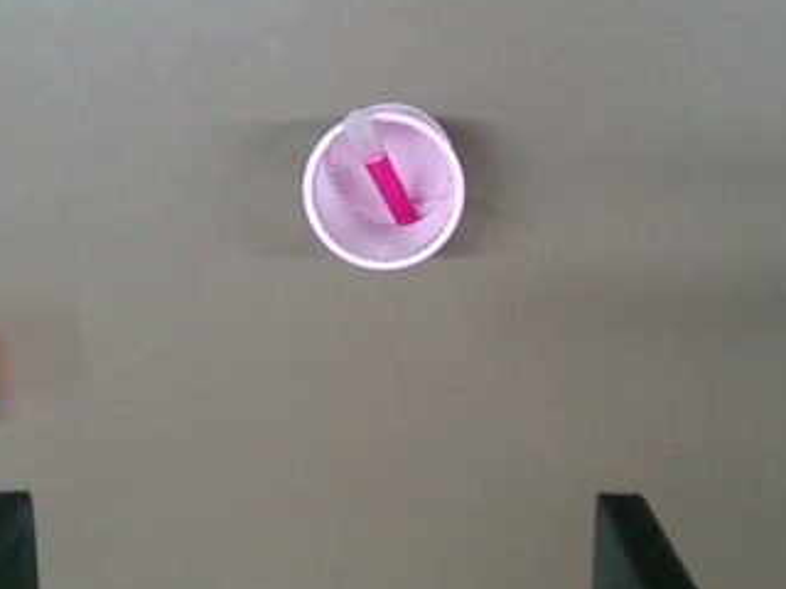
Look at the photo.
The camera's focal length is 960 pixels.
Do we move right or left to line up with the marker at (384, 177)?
Right
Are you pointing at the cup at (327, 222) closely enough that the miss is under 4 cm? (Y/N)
Y
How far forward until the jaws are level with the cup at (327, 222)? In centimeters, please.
39.7 cm
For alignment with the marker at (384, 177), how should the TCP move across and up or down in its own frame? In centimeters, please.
1.5 cm right, 3.7 cm up
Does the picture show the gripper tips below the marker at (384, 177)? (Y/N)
Y
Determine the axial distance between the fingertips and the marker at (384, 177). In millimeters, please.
398 mm
